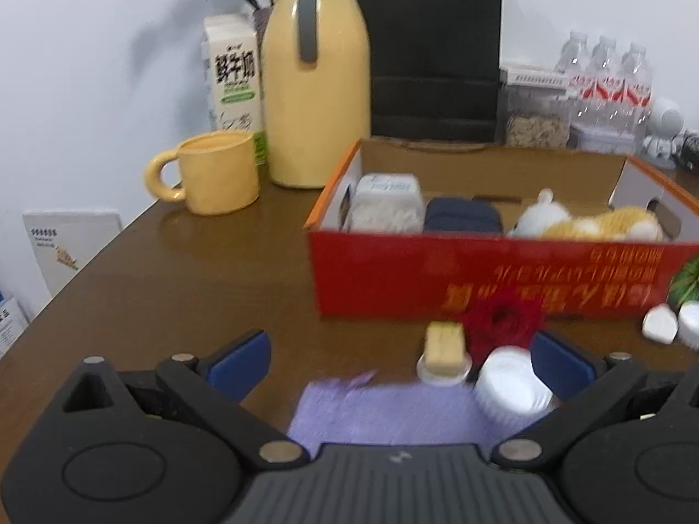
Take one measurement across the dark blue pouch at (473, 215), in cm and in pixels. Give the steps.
Physical size ≈ 7.1 cm
Endpoints: (424, 214), (501, 217)
Apparent size = √((501 − 424)² + (217 − 214)²) = 77 px
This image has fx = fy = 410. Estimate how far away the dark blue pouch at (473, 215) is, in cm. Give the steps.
Distance = focal length × physical size / apparent size = 410 × 7.1 / 77 = 37.8 cm
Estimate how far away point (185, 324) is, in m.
0.265
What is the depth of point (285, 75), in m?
0.440
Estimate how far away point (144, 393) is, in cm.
7.9
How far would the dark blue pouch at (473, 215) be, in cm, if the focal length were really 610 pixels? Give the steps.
Distance = focal length × physical size / apparent size = 610 × 7.1 / 77 = 56.2 cm
